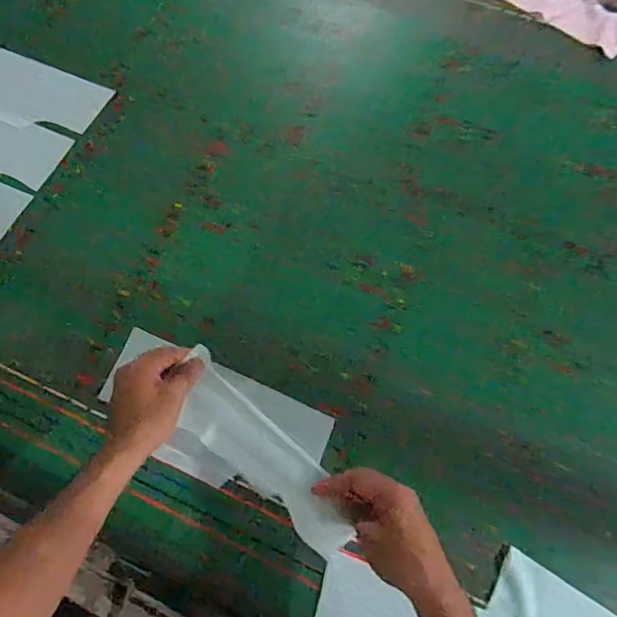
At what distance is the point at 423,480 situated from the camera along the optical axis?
28.53 inches

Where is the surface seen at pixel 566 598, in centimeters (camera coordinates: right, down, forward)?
(27.5, 31.2, 63.6)

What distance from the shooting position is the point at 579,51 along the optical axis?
961 millimetres

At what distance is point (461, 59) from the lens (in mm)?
916

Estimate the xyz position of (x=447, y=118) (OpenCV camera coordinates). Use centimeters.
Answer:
(21.8, -30.4, 84.4)

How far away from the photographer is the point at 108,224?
73.2cm

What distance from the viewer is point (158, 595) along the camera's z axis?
0.598 meters

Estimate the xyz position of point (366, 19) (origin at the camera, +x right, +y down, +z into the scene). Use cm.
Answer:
(10.7, -54.9, 97.1)

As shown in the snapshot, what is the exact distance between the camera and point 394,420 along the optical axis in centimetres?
73.7

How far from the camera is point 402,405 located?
746mm

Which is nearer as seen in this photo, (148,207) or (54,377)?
(54,377)

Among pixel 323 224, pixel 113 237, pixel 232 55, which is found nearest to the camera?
pixel 113 237

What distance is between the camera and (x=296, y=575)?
2.050 ft

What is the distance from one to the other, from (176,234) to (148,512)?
1.213 ft

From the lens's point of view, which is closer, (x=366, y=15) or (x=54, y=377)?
(x=54, y=377)

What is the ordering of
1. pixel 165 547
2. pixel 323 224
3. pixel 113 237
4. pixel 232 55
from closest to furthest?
pixel 165 547 < pixel 113 237 < pixel 323 224 < pixel 232 55

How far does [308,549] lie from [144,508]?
0.196m

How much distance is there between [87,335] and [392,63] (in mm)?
695

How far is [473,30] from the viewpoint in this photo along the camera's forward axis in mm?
976

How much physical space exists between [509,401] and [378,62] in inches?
23.74

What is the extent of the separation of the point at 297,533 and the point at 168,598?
16.2 cm

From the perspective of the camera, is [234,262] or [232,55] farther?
[232,55]

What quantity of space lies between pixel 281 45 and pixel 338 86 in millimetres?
146
